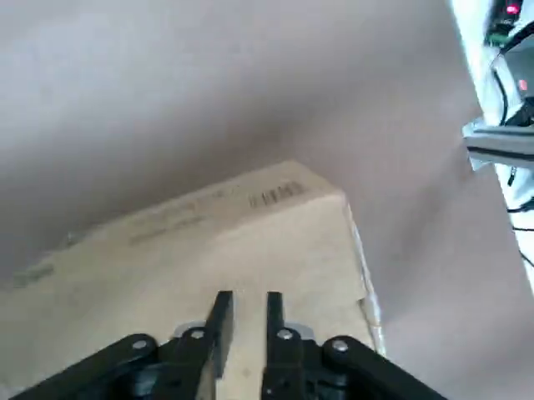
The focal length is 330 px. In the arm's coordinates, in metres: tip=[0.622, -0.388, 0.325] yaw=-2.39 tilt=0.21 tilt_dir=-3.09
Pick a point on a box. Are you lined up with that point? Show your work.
Box: at (250, 242)
Going straight down, the gripper lands at: (236, 222)
Error right in the picture ≈ 0.011 m
Error up in the picture ≈ -0.014 m
Picture right, in the arm's axes = (cos(yaw), sin(yaw)) = (cos(-2.39), sin(-2.39)) = (-0.731, -0.683)
Picture up, in the arm's axes = (-sin(yaw), cos(yaw)) = (0.683, -0.731)
Move = error right × picture right + error up × picture up = 0.011 × (-0.731, -0.683) + (-0.014) × (0.683, -0.731) = (-0.018, 0.003) m
New position = tip + move = (0.622, -0.388) + (-0.018, 0.003) = (0.604, -0.385) m
Distance to move = √((-0.018)² + 0.003²) = 0.018 m
Lined up (within 0.02 m)? 0.018 < 0.02, so yes
